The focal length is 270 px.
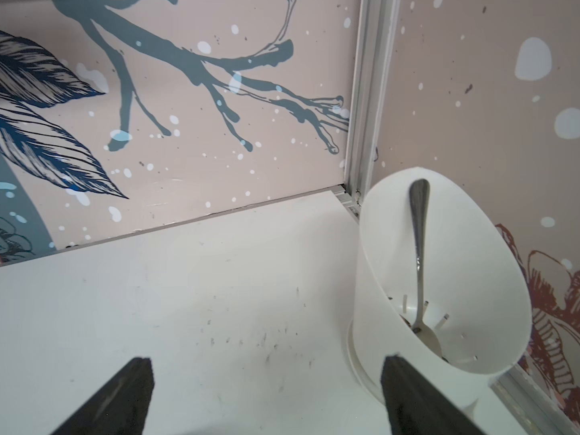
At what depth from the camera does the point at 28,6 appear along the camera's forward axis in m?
0.301

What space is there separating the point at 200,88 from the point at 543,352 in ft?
1.740

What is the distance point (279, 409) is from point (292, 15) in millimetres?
485

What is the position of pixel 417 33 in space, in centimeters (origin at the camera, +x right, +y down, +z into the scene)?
(16.6, -22.7, 37.4)

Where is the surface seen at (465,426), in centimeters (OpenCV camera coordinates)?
(4.1, 4.6, 6.9)

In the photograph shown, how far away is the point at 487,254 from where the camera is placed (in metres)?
0.234

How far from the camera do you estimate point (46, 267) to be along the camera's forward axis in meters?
0.387

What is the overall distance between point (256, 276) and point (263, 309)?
0.052 metres

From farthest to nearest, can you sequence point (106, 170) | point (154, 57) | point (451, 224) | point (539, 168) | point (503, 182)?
point (106, 170), point (154, 57), point (503, 182), point (539, 168), point (451, 224)

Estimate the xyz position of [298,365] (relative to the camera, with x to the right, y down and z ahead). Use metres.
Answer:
(0.007, 0.146, 0.288)

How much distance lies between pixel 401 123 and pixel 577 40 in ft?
0.697

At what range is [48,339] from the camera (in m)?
0.299

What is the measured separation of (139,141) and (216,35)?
19.5 centimetres

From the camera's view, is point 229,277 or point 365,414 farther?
point 229,277

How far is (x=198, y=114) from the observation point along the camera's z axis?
433 millimetres

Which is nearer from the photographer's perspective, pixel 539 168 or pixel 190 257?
pixel 539 168

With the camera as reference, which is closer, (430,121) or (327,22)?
(430,121)

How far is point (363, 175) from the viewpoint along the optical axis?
0.550 meters

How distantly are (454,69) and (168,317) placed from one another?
44.5 cm

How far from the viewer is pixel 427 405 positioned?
7.6cm

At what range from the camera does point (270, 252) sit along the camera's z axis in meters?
0.413

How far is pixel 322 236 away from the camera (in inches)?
17.37

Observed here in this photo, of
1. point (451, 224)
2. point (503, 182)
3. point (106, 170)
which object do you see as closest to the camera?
point (451, 224)
